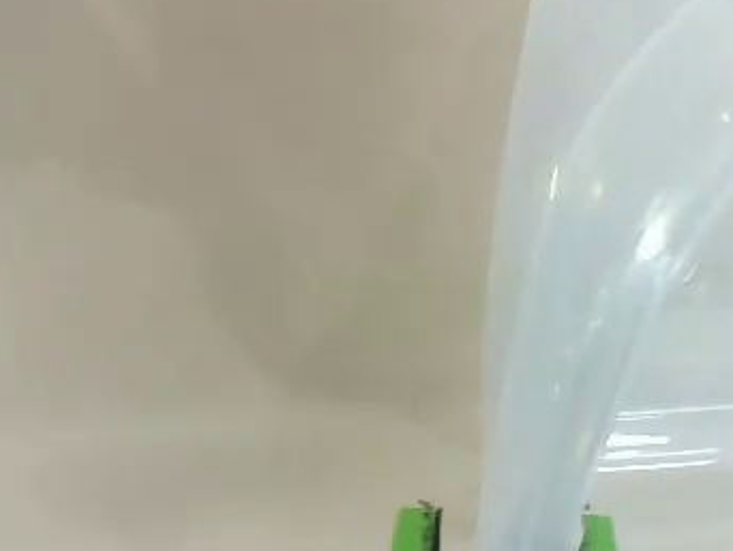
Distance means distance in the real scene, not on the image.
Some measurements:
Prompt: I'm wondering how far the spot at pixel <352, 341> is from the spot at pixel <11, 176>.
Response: approx. 9.1 centimeters

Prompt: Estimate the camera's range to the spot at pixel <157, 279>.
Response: approx. 17.7 centimeters

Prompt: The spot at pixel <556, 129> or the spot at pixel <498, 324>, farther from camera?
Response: the spot at pixel <498, 324>

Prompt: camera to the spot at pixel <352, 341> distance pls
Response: approx. 19.2 centimeters

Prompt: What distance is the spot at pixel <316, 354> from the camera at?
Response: approx. 19.4 centimeters

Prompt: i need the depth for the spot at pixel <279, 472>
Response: approx. 22.0 centimeters

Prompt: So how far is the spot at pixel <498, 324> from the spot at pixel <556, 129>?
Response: approx. 5.4 centimeters

